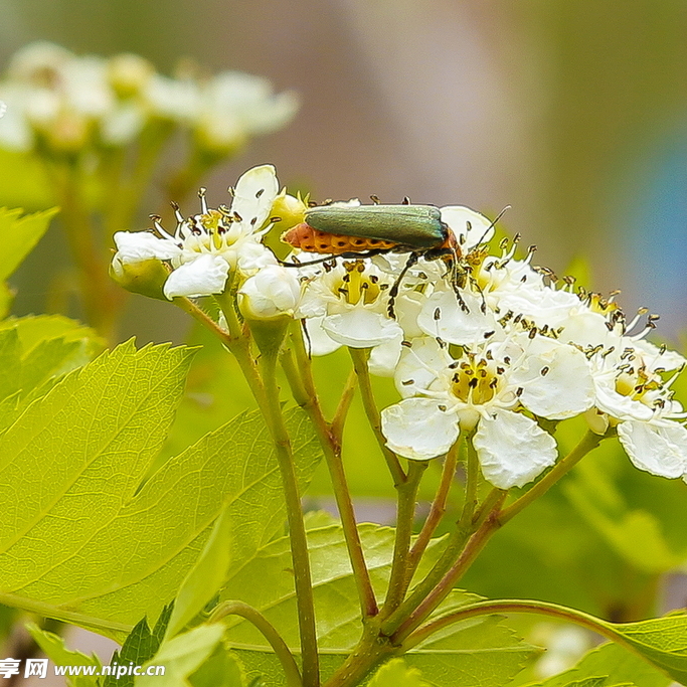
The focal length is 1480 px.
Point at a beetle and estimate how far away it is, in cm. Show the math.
Location: (378, 236)
Edges: (286, 231), (461, 248)
Apparent size = sqrt((461 - 286)^2 + (248 - 231)^2) = 176 px
Physical size ≈ 1.3 cm
Distance = focal length * physical size / apparent size = 1480 * 1.3 / 176 = 10.9 cm
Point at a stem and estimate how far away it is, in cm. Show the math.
Location: (337, 479)
Edges: (296, 329), (374, 615)
Apparent size = sqrt((374 - 296)^2 + (615 - 329)^2) = 296 px
Physical size ≈ 2.1 cm
Distance = focal length * physical size / apparent size = 1480 * 2.1 / 296 = 10.5 cm
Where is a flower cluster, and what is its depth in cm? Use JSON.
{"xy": [442, 335], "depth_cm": 10.7}
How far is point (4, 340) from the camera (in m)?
0.116
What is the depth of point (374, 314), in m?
0.107
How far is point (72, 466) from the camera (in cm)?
10.5
